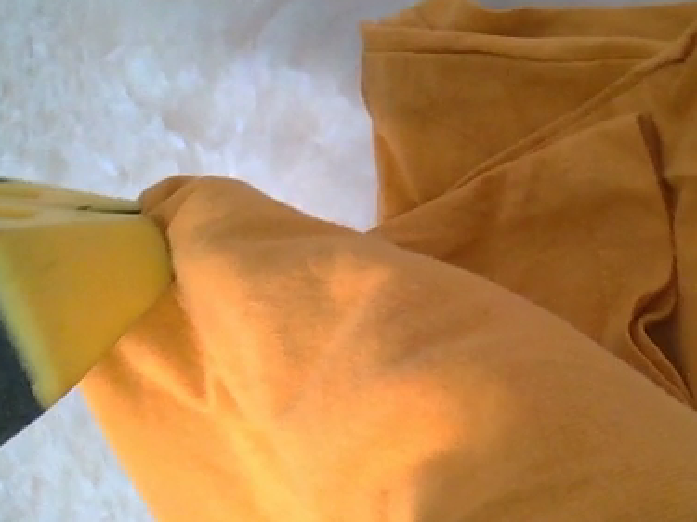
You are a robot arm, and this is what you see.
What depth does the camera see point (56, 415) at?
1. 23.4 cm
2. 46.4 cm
2
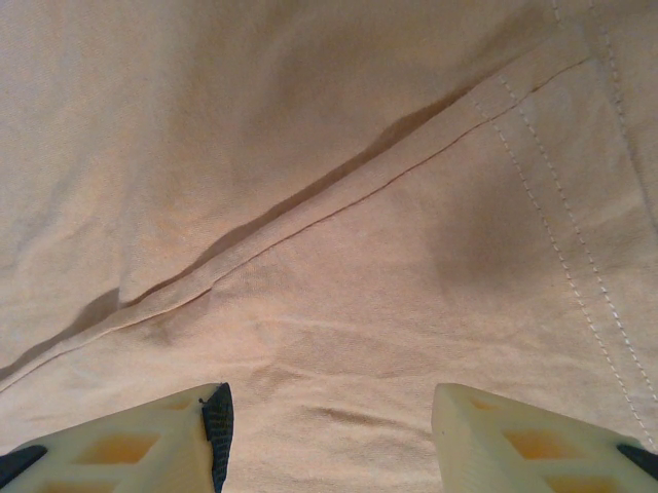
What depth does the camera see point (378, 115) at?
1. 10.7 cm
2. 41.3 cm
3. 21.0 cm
1
